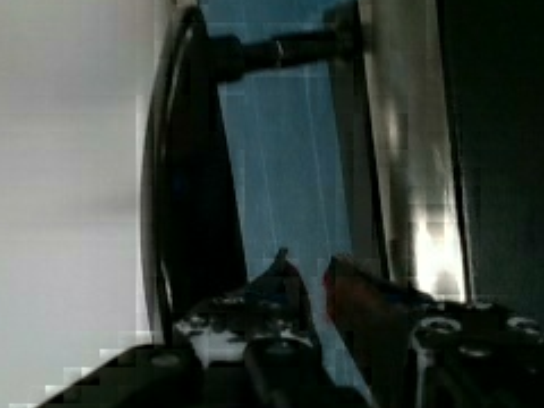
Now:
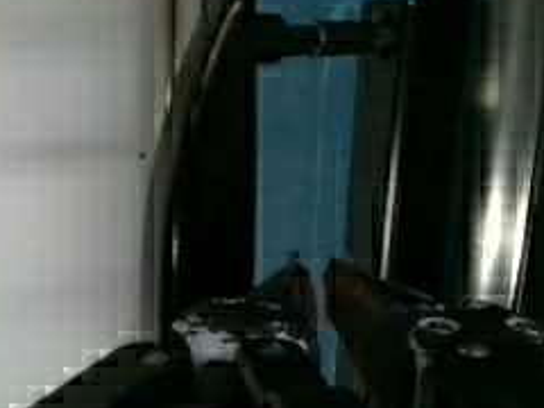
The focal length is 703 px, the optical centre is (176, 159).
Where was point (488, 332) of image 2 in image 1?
on the gripper
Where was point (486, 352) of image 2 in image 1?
on the gripper
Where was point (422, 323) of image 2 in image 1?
on the gripper
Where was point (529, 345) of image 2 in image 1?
on the gripper
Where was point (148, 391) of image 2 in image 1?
on the gripper
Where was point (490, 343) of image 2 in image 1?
on the gripper
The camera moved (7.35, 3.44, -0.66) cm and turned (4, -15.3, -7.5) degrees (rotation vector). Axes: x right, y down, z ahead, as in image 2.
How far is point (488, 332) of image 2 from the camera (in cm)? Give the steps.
Match in image 1: it moves with the camera, so can't triangulate
Estimated depth ≈ 12.3 cm
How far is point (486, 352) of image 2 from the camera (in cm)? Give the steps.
Match in image 1: it moves with the camera, so can't triangulate
Estimated depth ≈ 11.4 cm
